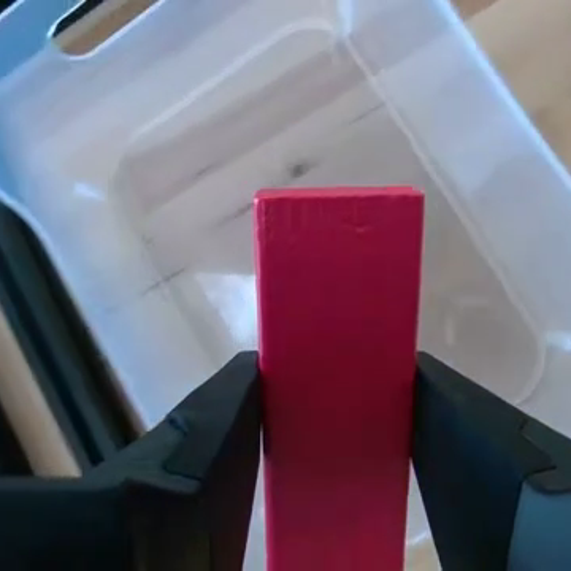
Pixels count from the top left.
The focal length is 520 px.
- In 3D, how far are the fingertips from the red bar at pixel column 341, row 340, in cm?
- 1.9 cm
